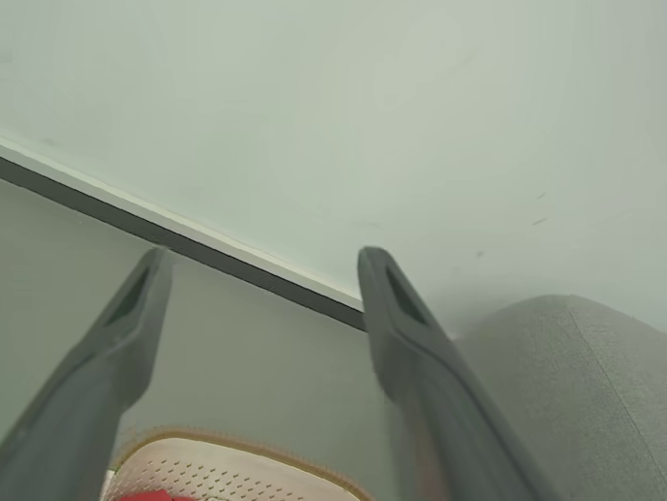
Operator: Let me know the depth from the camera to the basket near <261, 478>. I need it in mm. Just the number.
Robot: 469
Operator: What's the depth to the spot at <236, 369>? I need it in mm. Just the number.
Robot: 677
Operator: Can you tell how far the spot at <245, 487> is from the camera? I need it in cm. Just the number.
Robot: 47.4
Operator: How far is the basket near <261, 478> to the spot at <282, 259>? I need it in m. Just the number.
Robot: 0.371
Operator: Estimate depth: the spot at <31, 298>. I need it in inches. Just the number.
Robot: 21.9
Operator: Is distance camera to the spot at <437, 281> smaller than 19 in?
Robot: Nope.
